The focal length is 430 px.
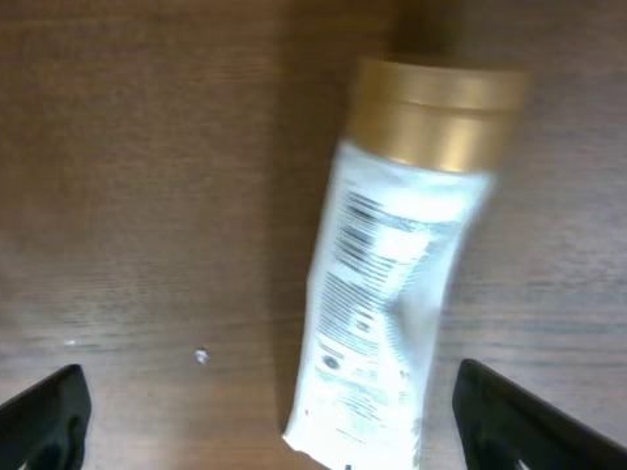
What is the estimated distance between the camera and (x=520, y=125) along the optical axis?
0.162 metres

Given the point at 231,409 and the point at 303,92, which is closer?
the point at 303,92

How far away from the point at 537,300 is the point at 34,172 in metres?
0.225

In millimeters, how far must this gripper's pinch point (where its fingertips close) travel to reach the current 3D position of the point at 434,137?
81

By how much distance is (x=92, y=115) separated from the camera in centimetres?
15.5

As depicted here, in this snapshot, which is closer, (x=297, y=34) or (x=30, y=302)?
(x=297, y=34)

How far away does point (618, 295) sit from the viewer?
0.198 meters

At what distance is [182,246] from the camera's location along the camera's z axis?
0.597 feet

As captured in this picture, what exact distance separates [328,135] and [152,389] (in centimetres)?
16.5

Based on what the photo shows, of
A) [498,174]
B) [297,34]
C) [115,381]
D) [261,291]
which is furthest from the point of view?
[115,381]

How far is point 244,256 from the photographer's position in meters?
0.185

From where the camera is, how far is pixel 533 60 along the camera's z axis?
0.498ft

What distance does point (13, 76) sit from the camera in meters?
0.147

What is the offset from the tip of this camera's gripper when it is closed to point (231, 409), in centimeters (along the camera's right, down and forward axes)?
(-3.5, 6.2, 13.5)

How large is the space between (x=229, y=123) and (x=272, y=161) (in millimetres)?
22

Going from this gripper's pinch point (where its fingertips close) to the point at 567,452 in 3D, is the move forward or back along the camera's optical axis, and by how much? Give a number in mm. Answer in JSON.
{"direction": "back", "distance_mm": 29}

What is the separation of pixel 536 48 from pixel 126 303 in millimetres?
196

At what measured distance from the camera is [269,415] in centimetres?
23.3

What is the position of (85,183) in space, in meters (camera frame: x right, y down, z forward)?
(-0.095, -0.021, 0.167)

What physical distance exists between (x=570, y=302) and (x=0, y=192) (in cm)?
25.4

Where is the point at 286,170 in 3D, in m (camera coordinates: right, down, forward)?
(-0.011, -0.025, 0.167)

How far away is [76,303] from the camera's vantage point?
19.5 cm

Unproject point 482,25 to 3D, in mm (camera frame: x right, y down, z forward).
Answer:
(56, -70, 146)

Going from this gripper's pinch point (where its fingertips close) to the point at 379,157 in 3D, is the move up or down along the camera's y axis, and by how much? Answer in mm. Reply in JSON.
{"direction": "up", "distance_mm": 57}

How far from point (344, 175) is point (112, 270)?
11.7 centimetres

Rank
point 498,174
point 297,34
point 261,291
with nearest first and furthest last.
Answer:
point 297,34, point 498,174, point 261,291

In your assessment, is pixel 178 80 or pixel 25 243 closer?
pixel 178 80
